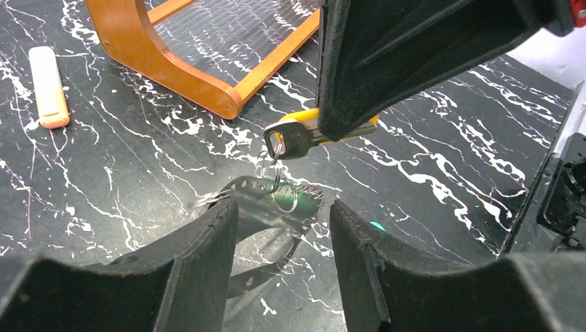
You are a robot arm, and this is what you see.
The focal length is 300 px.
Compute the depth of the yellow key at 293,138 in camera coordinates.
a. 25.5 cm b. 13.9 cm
b
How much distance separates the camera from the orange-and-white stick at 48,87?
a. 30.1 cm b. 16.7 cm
a
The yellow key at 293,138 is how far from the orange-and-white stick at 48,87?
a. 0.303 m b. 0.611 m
a
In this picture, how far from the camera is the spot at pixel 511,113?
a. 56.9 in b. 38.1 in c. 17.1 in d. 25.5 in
c
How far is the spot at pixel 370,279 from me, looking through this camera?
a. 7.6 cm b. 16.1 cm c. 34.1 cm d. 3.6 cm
a
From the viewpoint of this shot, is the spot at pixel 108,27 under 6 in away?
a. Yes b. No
b
